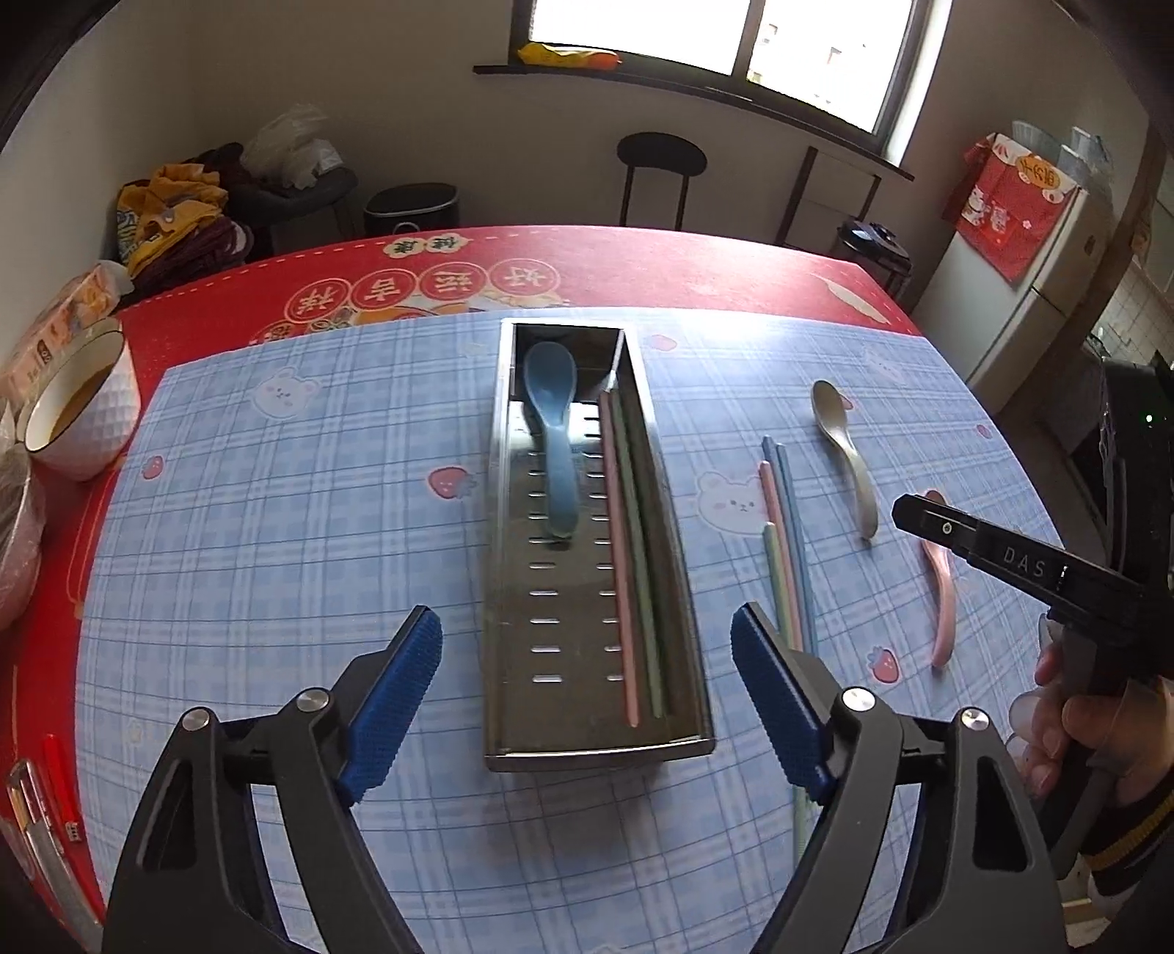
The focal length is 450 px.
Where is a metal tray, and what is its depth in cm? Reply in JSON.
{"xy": [552, 671], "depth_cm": 21.6}
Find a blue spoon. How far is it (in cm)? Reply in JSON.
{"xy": [548, 372], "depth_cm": 30.9}
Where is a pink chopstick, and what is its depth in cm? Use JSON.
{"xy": [605, 398], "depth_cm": 32.5}
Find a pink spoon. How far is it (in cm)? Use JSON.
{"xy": [939, 558], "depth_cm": 26.7}
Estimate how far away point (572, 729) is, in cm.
19.9
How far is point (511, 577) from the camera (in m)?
0.242
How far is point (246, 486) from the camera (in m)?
0.248
